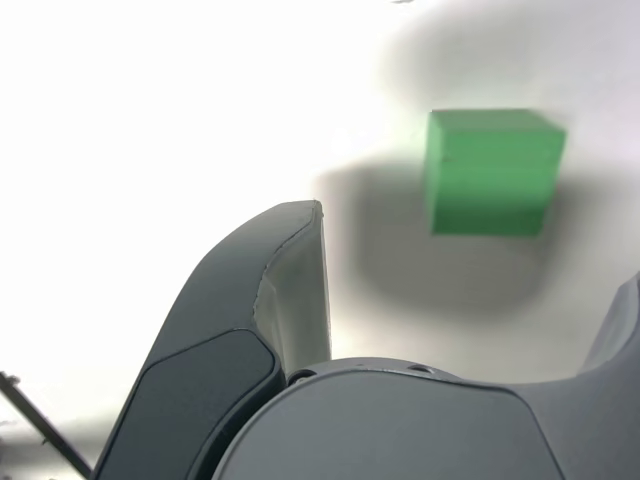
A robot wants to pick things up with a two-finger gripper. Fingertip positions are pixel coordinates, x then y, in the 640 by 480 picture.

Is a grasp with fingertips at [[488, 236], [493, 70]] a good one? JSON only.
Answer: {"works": true}

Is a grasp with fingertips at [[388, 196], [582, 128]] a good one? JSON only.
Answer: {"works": true}

